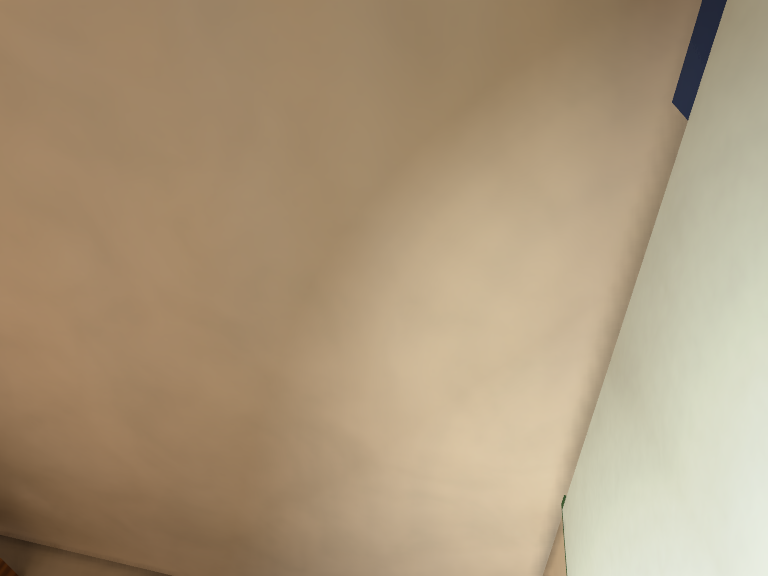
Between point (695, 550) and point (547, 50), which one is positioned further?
point (547, 50)

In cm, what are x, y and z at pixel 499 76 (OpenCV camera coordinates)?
(15.8, -28.9, 67.3)

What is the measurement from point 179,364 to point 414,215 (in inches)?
28.82

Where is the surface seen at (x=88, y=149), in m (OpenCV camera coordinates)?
(-0.533, -0.250, 0.890)

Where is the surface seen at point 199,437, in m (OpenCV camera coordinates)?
(-0.513, 0.416, 1.372)

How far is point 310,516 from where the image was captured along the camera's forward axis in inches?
58.91

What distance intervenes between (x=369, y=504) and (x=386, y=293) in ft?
2.457

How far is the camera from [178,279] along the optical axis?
1.032 m

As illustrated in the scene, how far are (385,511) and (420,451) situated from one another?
314 millimetres

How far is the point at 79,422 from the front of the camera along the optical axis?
1.468 meters

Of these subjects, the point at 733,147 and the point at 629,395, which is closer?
the point at 733,147

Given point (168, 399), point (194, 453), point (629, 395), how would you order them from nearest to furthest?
point (629, 395) → point (168, 399) → point (194, 453)

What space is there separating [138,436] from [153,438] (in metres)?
0.051

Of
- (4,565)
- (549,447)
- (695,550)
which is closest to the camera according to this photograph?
(695,550)

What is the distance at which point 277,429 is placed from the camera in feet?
4.164

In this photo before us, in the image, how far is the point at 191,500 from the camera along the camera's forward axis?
1.605 m

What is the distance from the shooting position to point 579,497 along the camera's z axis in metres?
0.786

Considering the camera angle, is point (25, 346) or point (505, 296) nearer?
point (505, 296)

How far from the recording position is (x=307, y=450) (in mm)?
1295

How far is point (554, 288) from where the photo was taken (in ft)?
2.783

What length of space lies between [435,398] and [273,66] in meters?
0.719

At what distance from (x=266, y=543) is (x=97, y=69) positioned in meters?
1.500

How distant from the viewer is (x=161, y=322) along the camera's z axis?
1.123 m
